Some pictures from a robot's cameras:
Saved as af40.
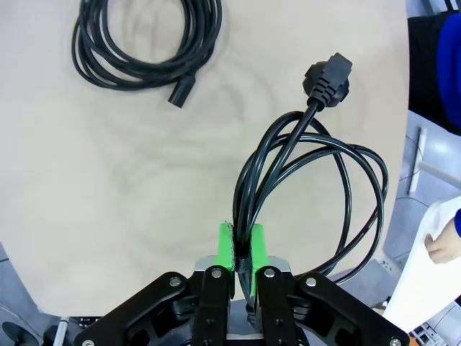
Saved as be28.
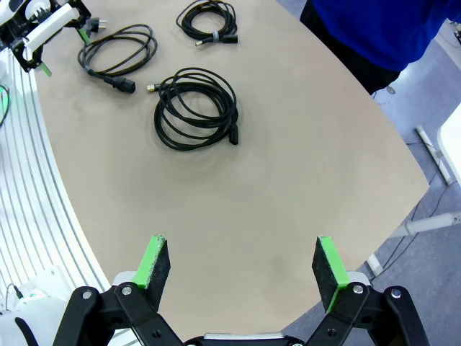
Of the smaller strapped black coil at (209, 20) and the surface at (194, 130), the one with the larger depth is the smaller strapped black coil at (209, 20).
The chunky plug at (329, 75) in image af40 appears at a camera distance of 14.0 cm.
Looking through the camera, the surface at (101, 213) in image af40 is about 26.8 cm away.
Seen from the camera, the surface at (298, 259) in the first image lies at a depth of 35.6 cm.
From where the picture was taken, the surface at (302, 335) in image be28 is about 115.0 cm away.
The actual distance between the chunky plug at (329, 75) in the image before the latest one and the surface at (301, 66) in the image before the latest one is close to 13.2 cm.
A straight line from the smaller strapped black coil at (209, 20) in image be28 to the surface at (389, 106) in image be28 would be 163.7 cm long.
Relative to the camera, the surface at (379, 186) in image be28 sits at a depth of 42.5 cm.
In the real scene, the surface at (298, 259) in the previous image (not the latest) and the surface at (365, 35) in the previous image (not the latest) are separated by 31.9 cm, point to point.
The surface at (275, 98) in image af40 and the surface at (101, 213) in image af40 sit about 23.1 cm from each other.
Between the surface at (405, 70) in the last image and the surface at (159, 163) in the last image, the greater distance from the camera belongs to the surface at (405, 70) in the last image.
